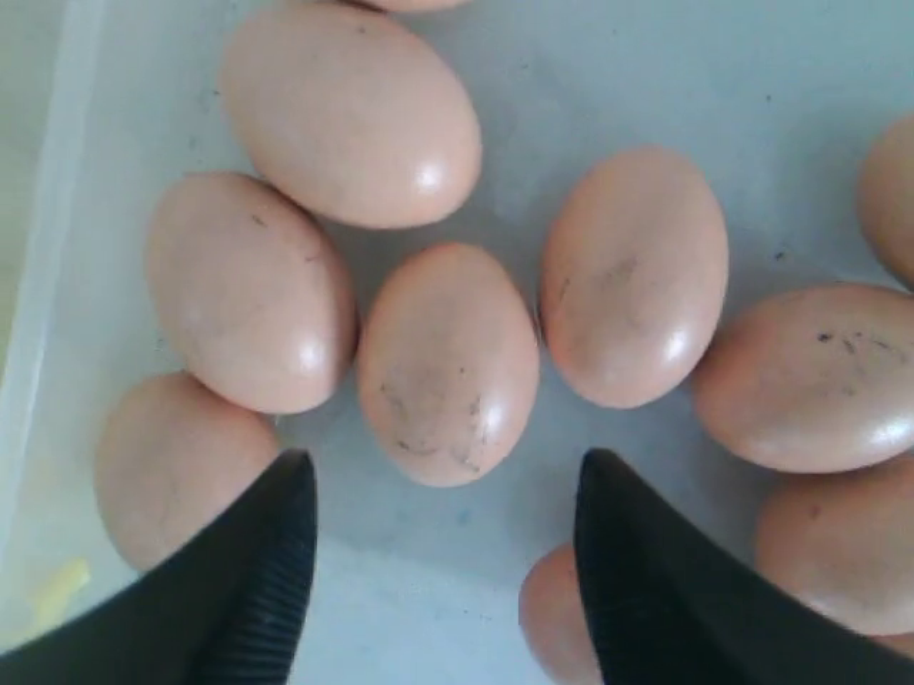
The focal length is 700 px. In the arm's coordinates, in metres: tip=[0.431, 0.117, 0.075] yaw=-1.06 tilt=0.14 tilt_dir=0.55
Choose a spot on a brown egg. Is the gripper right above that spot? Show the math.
Brown egg: pixel (449, 356)
Spot straight below the gripper: (450, 432)
Gap right in the picture ≈ -0.001 m
Gap up in the picture ≈ 0.017 m
Picture right, in the arm's axes = (cos(yaw), sin(yaw)) = (cos(-1.06), sin(-1.06)) = (0.489, -0.872)
Picture up, in the arm's axes = (-sin(yaw), cos(yaw)) = (0.872, 0.489)
Move = gap right * picture right + gap up * picture up = -0.001 * (0.489, -0.872) + 0.017 * (0.872, 0.489) = (0.014, 0.009) m
Target = tip + move = (0.431, 0.117) + (0.014, 0.009) = (0.445, 0.126) m
Length of the move = sqrt(0.014^2 + 0.009^2) = 0.017 m
Lined up (within 0.02 m)? 0.017 < 0.02, so yes
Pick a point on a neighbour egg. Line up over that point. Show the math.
Neighbour egg: pixel (804, 384)
Spot straight below the gripper: (450, 432)
Gap right in the picture ≈ 0.074 m
Gap up in the picture ≈ 0.012 m
Picture right, in the arm's axes = (cos(yaw), sin(yaw)) = (cos(-1.06), sin(-1.06)) = (0.489, -0.872)
Picture up, in the arm's axes = (-sin(yaw), cos(yaw)) = (0.872, 0.489)
Move = gap right * picture right + gap up * picture up = 0.074 * (0.489, -0.872) + 0.012 * (0.872, 0.489) = (0.047, -0.059) m
Target = tip + move = (0.431, 0.117) + (0.047, -0.059) = (0.478, 0.058) m
Length of the move = sqrt(0.047^2 + (-0.059)^2) = 0.075 m
Already lined up (within 0.02 m)? 0.075 >= 0.02, so no
